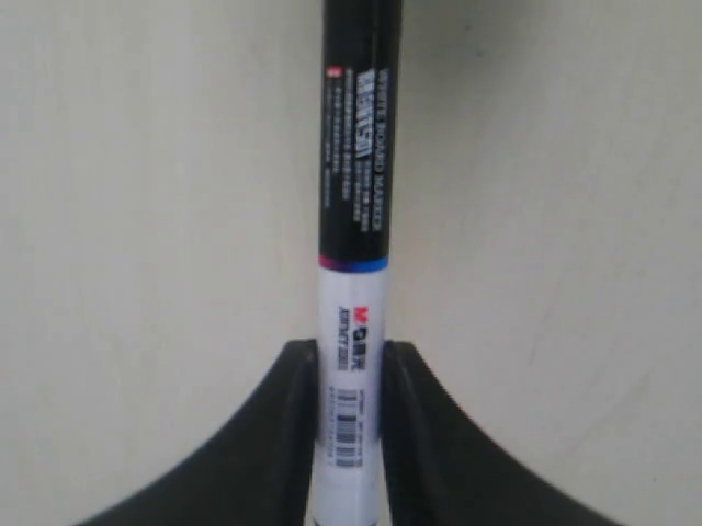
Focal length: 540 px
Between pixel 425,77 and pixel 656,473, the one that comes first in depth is pixel 425,77.
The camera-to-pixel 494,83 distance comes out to 0.127m.
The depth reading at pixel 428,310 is 0.154m.
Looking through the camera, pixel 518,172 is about 0.133m away.
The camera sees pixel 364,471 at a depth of 0.109m.
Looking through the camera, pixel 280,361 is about 0.104m away.
